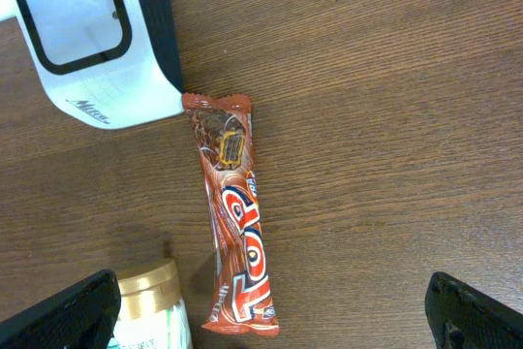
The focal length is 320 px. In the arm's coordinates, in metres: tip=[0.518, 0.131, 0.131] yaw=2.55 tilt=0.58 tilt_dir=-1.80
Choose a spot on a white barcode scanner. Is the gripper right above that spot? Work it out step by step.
White barcode scanner: pixel (101, 42)
Spot straight below the gripper: (315, 242)
Error right in the picture ≈ -0.133 m
Error up in the picture ≈ 0.132 m
Picture right, in the arm's axes = (cos(yaw), sin(yaw)) = (cos(2.55), sin(2.55)) = (-0.830, 0.558)
Picture up, in the arm's axes = (-sin(yaw), cos(yaw)) = (-0.558, -0.830)
Move = error right · picture right + error up · picture up = -0.133 · (-0.830, 0.558) + 0.132 · (-0.558, -0.830) = (0.037, -0.184) m
Target = tip + move = (0.518, 0.131) + (0.037, -0.184) = (0.555, -0.053) m
Distance to move = √(0.037² + (-0.184)²) = 0.188 m
Lined up (within 0.02 m)? 0.188 ≥ 0.02, so no
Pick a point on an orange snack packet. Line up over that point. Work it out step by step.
Orange snack packet: pixel (242, 314)
Spot straight below the gripper: (315, 242)
Error right in the picture ≈ -0.043 m
Error up in the picture ≈ -0.044 m
Picture right, in the arm's axes = (cos(yaw), sin(yaw)) = (cos(2.55), sin(2.55)) = (-0.830, 0.558)
Picture up, in the arm's axes = (-sin(yaw), cos(yaw)) = (-0.558, -0.830)
Move = error right · picture right + error up · picture up = -0.043 · (-0.830, 0.558) + (-0.044) · (-0.558, -0.830) = (0.060, 0.013) m
Target = tip + move = (0.518, 0.131) + (0.060, 0.013) = (0.578, 0.144) m
Distance to move = √(0.060² + 0.013²) = 0.061 m
Lined up before the move (within 0.02 m)? 0.061 ≥ 0.02, so no
